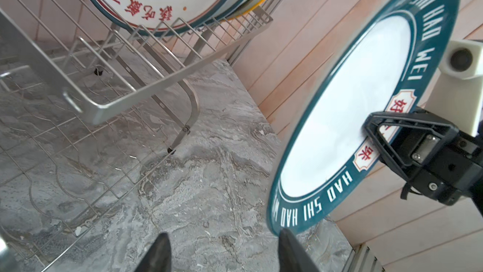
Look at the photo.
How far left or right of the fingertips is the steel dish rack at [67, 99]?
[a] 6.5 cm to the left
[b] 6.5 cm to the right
a
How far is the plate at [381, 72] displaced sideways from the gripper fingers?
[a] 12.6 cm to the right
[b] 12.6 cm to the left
a
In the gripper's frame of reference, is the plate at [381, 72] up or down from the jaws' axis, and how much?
1.8 cm up
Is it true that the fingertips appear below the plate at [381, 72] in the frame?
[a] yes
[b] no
a
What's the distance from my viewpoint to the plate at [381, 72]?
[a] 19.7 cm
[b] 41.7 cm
a
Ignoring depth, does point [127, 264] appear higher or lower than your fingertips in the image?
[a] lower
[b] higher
a
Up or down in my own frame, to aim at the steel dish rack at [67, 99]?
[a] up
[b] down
a
